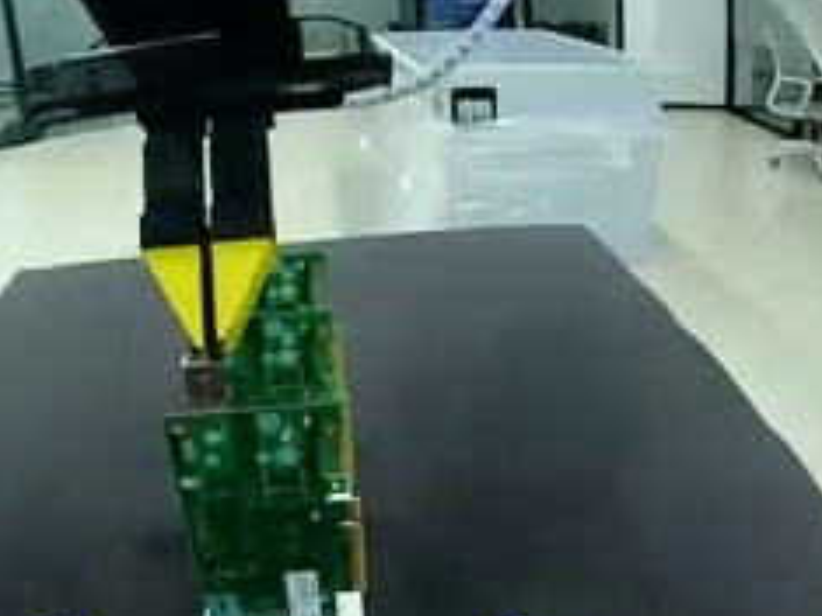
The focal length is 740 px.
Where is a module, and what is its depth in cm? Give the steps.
Position in the image: (260, 460)
Endpoints: (174, 460), (347, 433)
Size in the image = √((347 - 174)² + (460 - 433)²) = 175 px
Actual size ≈ 6.4 cm
Depth = focal length × actual size / size in the image = 740 × 6.4 / 175 = 27.1 cm
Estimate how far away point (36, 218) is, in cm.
372.6
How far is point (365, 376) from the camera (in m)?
0.574
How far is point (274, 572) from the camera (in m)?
0.295
